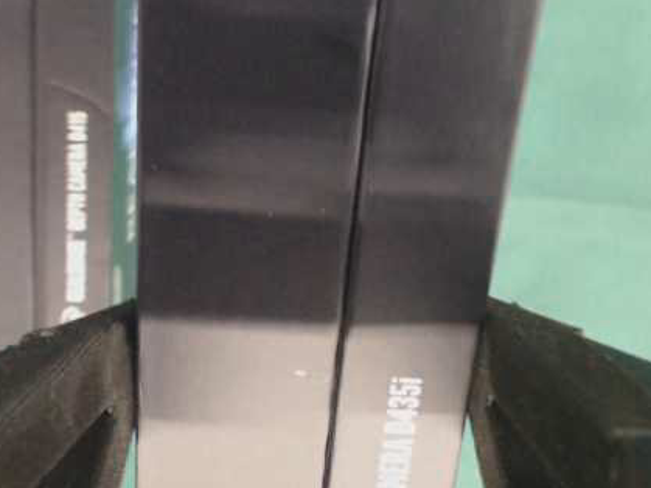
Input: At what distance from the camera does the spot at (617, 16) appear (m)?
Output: Roughly 0.384 m.
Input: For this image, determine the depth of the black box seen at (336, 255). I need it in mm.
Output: It's roughly 141 mm from the lens.
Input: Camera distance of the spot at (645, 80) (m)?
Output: Roughly 0.390 m.
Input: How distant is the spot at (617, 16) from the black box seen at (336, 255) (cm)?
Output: Close to 27.9 cm.
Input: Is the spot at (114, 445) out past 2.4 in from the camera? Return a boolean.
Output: True
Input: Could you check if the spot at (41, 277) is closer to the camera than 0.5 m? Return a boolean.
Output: True
